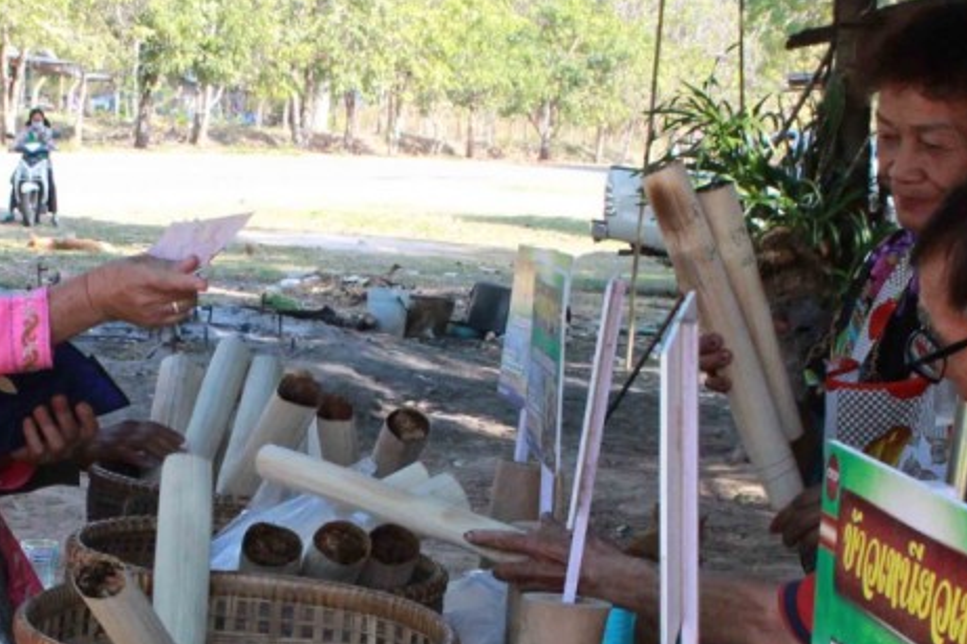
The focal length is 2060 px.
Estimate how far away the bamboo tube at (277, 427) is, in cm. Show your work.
Edges: (310, 374), (233, 497)
Real size ≈ 28.3 cm
Apparent size = √((310 - 233)² + (497 - 374)²) = 145 px
Distance = focal length · real size / apparent size = 2060 · 28.3 / 145 = 402.1 cm
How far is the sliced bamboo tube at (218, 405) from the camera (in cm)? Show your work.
Edges: (238, 333), (199, 457)
Real size ≈ 26.4 cm
Apparent size = √((238 - 199)² + (457 - 333)²) = 130 px
Distance = focal length · real size / apparent size = 2060 · 26.4 / 130 = 418.3 cm
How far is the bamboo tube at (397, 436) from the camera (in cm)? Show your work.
Edges: (413, 406), (386, 477)
Real size ≈ 14.4 cm
Apparent size = √((413 - 386)² + (477 - 406)²) = 76 px
Distance = focal length · real size / apparent size = 2060 · 14.4 / 76 = 390.3 cm
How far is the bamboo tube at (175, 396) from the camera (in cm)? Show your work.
Edges: (188, 350), (168, 428)
Real size ≈ 17.2 cm
Apparent size = √((188 - 168)² + (428 - 350)²) = 81 px
Distance = focal length · real size / apparent size = 2060 · 17.2 / 81 = 437.4 cm
